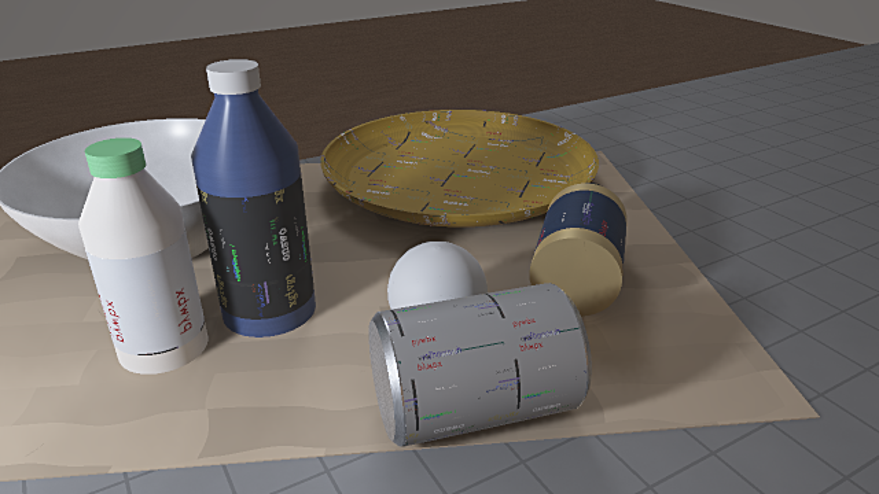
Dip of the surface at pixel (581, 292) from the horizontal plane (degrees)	90
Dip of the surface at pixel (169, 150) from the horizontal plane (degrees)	57
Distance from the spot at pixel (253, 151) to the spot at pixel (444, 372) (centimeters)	17.8
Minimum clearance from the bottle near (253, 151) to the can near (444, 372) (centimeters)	8.6
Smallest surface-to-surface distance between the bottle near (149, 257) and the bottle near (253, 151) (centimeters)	1.4
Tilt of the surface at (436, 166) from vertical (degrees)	90
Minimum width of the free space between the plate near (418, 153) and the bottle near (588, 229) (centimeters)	0.5
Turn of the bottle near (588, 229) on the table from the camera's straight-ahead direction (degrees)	16
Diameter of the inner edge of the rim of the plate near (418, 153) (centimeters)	26.6
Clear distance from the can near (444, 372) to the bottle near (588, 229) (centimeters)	5.4
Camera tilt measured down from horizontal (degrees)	30
